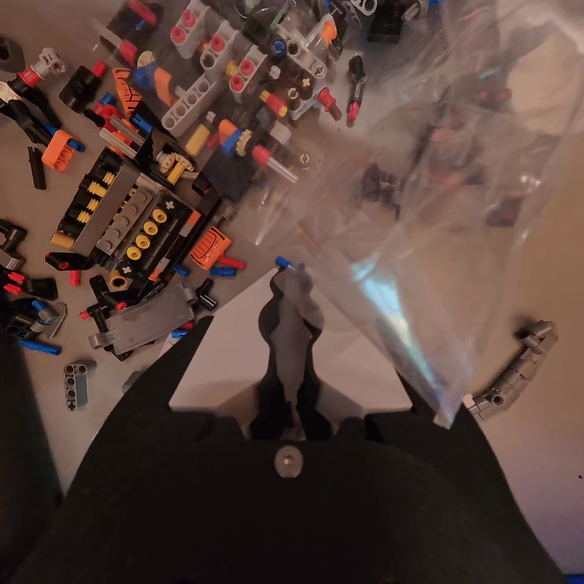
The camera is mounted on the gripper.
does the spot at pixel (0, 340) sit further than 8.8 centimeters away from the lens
Yes.
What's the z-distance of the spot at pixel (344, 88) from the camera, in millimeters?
About 144 millimeters.
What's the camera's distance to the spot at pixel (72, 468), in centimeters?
About 16.8 centimeters.
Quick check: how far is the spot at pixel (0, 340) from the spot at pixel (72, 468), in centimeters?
About 9.7 centimeters.
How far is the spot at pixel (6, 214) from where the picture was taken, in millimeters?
About 156 millimeters.
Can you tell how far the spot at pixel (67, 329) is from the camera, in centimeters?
About 16.1 centimeters.
